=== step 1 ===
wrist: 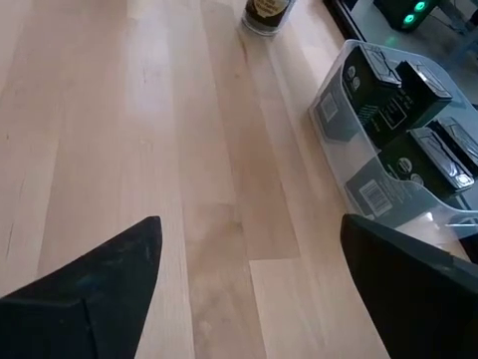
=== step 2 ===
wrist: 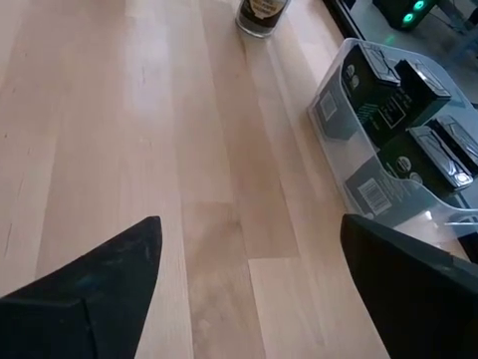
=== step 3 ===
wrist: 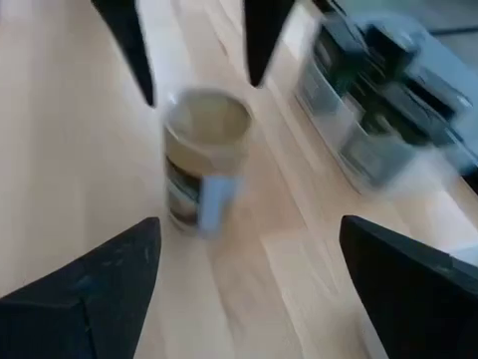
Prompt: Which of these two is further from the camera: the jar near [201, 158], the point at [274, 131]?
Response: point at [274, 131]

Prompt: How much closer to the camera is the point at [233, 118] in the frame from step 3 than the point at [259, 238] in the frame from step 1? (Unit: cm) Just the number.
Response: 4.7

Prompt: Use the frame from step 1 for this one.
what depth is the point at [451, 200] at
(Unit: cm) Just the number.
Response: 26.5

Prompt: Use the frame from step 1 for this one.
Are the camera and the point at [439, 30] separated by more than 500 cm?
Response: No.

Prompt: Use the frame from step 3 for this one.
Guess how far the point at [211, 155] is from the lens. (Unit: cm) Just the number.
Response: 19.0

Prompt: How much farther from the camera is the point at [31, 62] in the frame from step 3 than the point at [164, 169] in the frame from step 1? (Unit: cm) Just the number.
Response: 10.6

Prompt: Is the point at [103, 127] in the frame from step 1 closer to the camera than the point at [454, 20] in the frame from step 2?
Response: Yes.

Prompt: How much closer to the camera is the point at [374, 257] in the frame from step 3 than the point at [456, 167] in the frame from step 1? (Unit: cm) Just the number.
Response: 16.7

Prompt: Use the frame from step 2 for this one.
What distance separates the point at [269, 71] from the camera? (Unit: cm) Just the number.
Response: 39.8

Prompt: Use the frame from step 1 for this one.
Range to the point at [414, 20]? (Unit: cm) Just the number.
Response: 318.6

